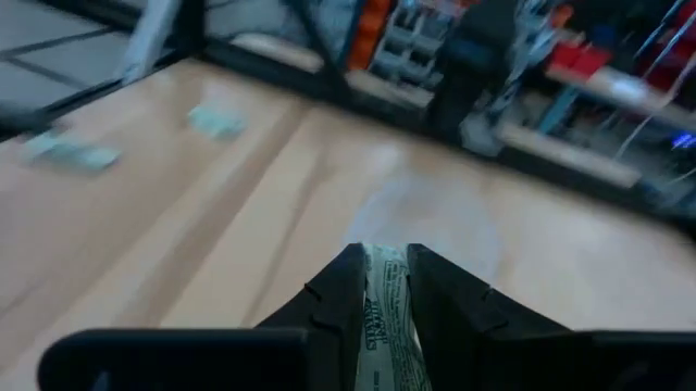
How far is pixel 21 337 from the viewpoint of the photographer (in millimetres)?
171

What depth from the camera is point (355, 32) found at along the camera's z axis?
220.1 centimetres

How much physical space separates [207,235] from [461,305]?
0.732ft

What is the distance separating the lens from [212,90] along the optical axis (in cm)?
41.9

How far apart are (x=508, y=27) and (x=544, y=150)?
0.235 meters

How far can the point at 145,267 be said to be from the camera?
0.715 feet

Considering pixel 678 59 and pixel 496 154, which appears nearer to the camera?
pixel 496 154

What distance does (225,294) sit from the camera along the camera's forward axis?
0.723 ft

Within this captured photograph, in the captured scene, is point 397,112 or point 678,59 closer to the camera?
point 397,112

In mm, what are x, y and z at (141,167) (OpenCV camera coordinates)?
(-170, -24, 284)

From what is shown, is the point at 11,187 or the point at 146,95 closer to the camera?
the point at 11,187

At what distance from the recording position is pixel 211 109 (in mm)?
385

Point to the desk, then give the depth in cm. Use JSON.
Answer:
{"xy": [163, 250], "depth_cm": 23.2}

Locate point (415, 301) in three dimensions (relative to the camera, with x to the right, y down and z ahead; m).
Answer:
(0.018, 0.028, 0.094)

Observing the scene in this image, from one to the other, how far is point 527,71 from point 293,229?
1960mm

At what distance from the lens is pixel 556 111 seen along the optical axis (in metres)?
2.173

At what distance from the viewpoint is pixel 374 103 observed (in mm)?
478

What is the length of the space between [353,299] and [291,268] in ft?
0.609
